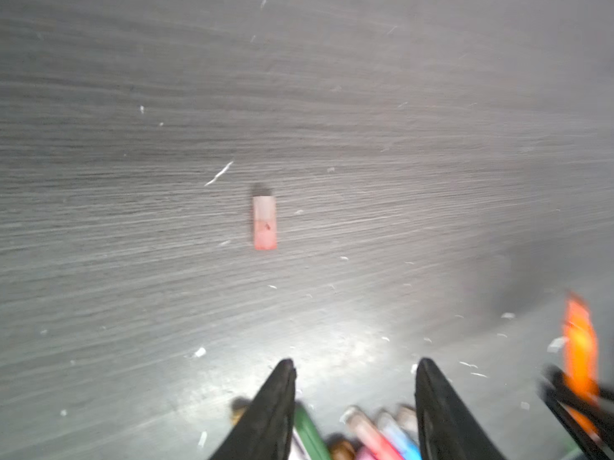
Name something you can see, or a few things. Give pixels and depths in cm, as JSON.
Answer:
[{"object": "pen cap", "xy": [264, 222], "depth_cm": 20.8}]

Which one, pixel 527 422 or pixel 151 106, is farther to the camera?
pixel 527 422

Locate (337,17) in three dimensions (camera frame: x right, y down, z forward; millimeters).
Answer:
(26, -168, 228)

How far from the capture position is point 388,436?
25.0 cm

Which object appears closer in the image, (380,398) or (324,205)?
(324,205)

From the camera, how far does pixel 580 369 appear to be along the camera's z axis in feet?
0.648

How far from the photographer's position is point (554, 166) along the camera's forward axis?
1.047ft

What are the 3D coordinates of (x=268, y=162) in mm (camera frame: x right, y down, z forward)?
(-27, -49, 218)

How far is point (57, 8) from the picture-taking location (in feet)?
0.599

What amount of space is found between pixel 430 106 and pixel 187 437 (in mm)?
322

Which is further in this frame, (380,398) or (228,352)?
(380,398)

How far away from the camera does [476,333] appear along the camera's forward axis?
0.288m

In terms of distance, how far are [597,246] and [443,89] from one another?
13.69 inches

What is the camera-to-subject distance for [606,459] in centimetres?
18.0

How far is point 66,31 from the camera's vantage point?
0.184 metres

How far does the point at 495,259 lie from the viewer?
0.292 meters

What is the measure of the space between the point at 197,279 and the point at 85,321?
0.061 meters

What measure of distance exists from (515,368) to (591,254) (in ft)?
0.691
